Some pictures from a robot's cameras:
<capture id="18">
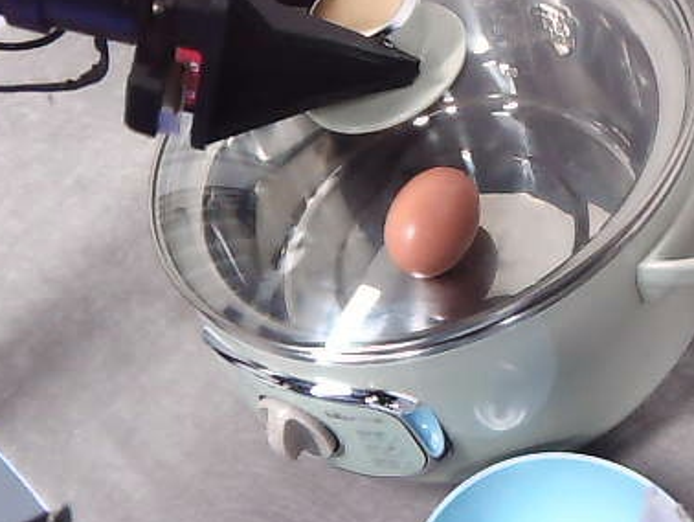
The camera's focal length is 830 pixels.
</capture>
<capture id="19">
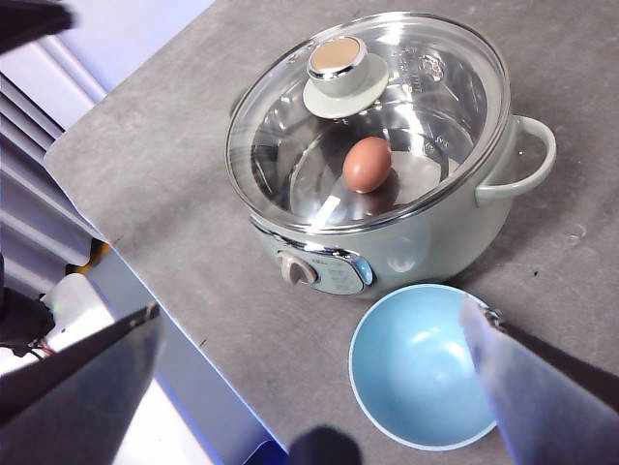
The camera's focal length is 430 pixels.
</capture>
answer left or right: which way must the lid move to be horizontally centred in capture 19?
Left
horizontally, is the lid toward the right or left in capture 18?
Right
